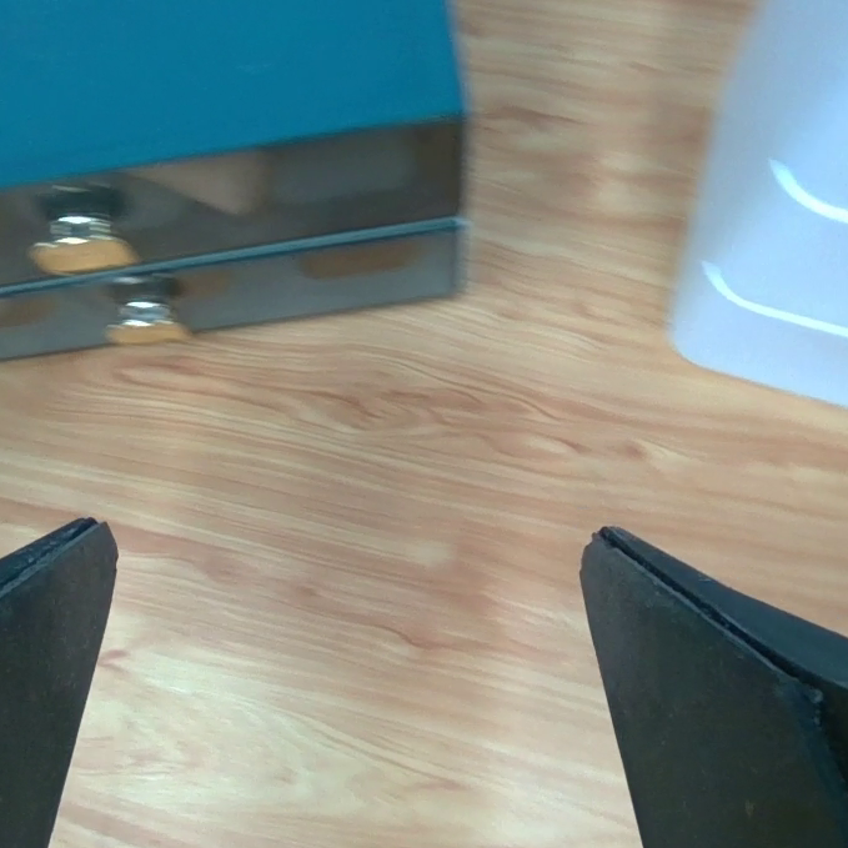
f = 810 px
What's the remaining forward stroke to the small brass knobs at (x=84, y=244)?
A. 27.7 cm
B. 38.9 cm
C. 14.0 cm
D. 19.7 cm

D

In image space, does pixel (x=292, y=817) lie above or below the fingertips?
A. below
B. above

A

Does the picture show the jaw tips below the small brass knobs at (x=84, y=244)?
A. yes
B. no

A

